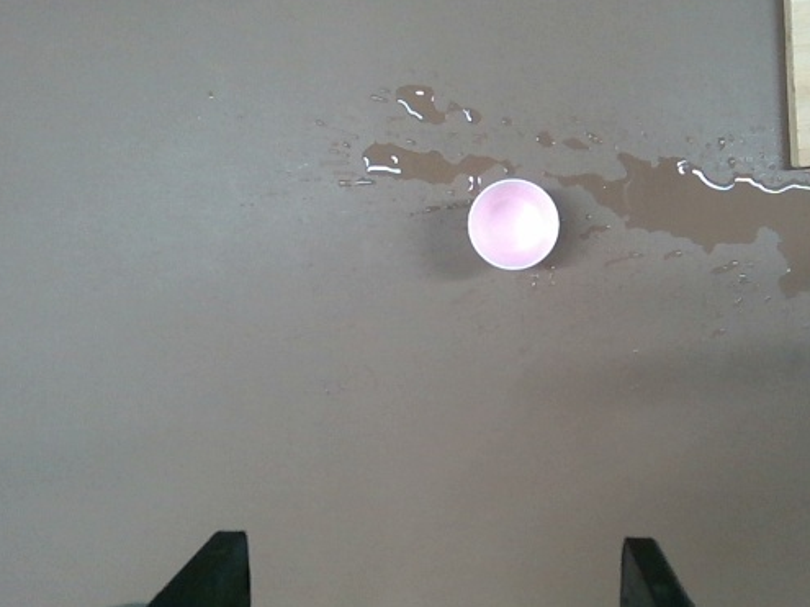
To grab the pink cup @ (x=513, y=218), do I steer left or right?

right

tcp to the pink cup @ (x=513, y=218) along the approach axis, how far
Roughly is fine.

approximately 42 centimetres

